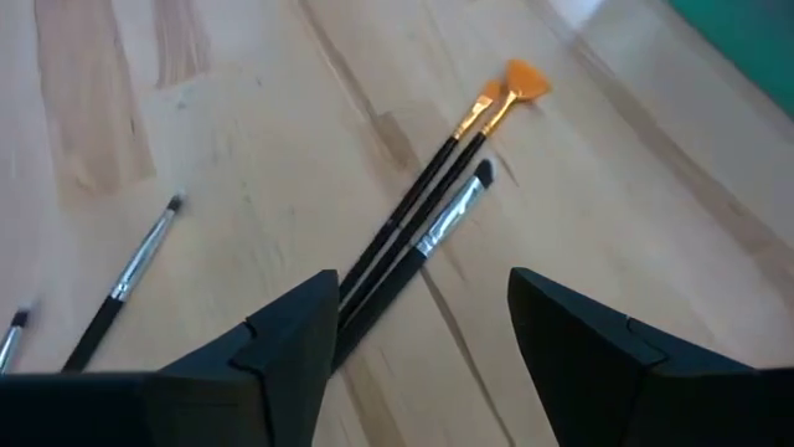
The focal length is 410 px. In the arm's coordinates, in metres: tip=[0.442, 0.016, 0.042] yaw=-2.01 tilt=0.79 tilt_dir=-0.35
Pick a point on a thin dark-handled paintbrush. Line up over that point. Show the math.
Thin dark-handled paintbrush: pixel (362, 320)
Going straight down, the gripper lands at: (433, 322)
Offset right in the image ≈ -0.026 m
Offset up in the image ≈ 0.000 m
Image right, in the arm's axes = (cos(yaw), sin(yaw)) = (cos(-2.01), sin(-2.01)) = (-0.425, -0.905)
Image up, in the arm's axes = (-sin(yaw), cos(yaw)) = (0.905, -0.425)
Move = offset right * image right + offset up * image up = -0.026 * (-0.425, -0.905) + 0.000 * (0.905, -0.425) = (0.011, 0.024) m
Target = tip + move = (0.442, 0.016) + (0.011, 0.024) = (0.453, 0.040) m
Distance to move = sqrt(0.011^2 + 0.024^2) = 0.026 m
Lined up already (within 0.02 m)? 0.026 >= 0.02, so no
